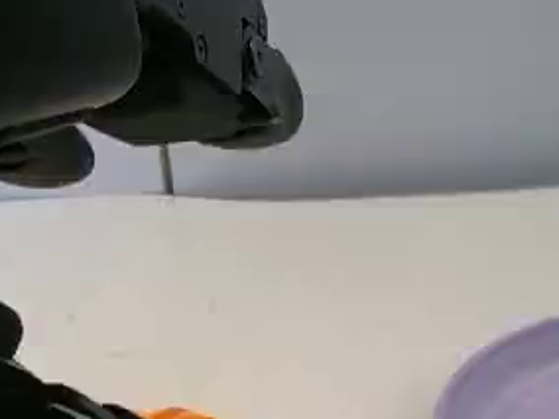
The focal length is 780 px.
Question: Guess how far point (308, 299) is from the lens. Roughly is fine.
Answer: 42 cm

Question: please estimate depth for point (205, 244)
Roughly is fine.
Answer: 49 cm

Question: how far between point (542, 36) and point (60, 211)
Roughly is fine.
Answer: 33 cm

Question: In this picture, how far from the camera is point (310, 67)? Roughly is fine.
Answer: 51 cm

